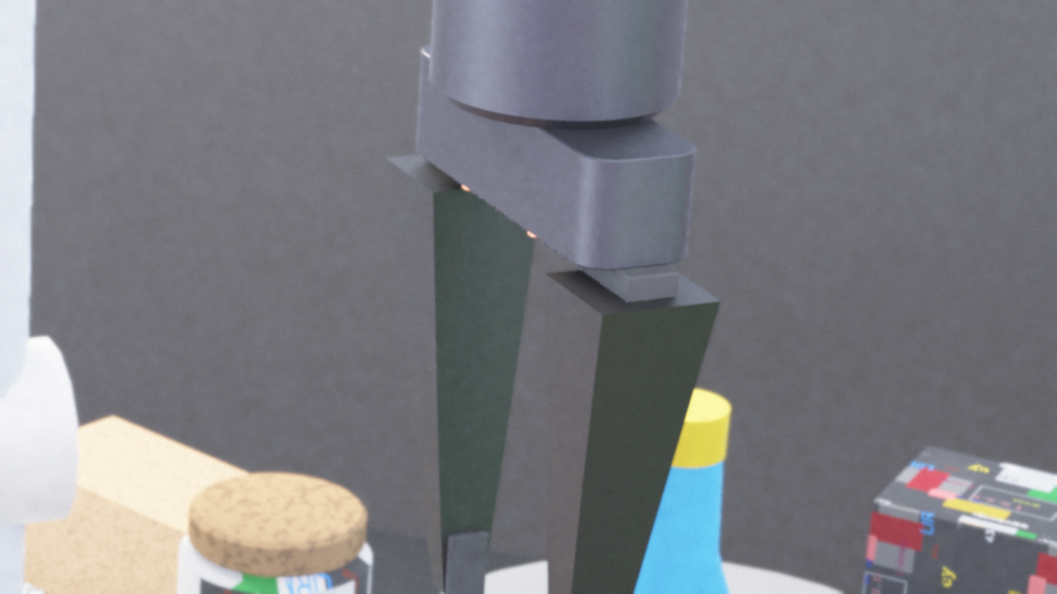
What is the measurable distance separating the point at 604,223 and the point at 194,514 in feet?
2.019

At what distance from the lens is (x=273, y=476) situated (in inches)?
52.58

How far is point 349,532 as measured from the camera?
1292 mm

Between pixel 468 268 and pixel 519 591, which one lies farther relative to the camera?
pixel 519 591

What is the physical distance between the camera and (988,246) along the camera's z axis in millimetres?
1708

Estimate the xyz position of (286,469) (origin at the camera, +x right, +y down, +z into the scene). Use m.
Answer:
(-0.136, 0.098, 1.860)

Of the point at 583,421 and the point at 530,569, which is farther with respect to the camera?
the point at 530,569

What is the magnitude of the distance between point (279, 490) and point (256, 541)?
5.0cm

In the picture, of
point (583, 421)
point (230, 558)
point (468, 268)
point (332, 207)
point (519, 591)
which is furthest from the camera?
point (332, 207)

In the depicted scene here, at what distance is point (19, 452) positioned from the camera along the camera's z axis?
1.247 metres

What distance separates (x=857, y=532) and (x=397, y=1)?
37.8 cm

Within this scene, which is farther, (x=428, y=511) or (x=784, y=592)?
(x=784, y=592)

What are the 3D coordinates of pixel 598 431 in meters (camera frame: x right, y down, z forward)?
(0.015, 0.029, 0.721)

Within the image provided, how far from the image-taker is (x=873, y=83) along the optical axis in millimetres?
1697

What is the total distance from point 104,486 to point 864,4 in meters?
0.491

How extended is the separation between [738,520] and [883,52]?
27.8 centimetres

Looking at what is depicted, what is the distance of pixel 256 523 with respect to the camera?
1292 millimetres

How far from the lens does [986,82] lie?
1.681 meters

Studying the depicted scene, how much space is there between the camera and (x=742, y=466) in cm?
178.5

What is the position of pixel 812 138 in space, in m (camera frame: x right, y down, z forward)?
(0.148, -0.083, 1.715)

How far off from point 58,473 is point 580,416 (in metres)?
0.568

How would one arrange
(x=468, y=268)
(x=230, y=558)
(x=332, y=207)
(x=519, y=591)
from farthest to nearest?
(x=332, y=207)
(x=519, y=591)
(x=230, y=558)
(x=468, y=268)

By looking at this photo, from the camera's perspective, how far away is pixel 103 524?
1.436 metres
